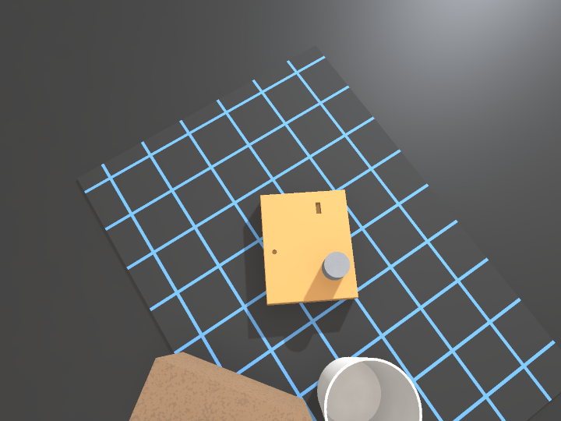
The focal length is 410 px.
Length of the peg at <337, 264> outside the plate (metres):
0.020m
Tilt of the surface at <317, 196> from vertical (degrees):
90 deg
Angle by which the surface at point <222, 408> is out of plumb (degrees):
90 deg
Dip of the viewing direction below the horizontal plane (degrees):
73 deg
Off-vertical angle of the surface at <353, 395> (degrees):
90 deg
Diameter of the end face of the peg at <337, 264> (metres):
0.023m
